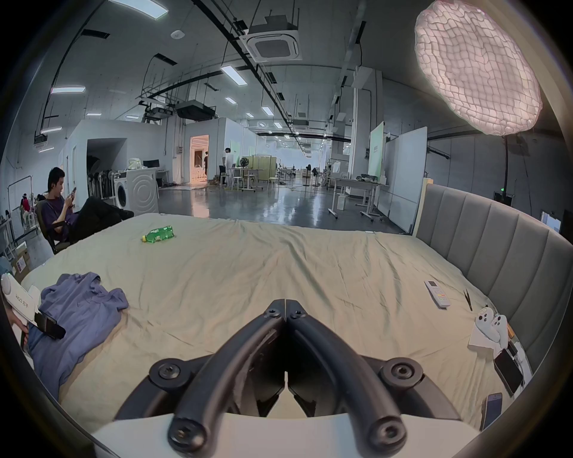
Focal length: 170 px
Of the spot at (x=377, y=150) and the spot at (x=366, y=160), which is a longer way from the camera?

spot at (x=366, y=160)

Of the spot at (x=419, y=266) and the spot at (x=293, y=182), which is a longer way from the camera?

spot at (x=293, y=182)

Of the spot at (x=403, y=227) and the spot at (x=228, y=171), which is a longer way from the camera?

spot at (x=228, y=171)

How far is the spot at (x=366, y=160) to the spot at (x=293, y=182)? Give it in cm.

303

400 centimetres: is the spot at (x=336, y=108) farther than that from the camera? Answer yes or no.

yes

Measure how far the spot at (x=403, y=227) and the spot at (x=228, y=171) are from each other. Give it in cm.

616

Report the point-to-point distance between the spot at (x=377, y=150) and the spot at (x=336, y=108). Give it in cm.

420

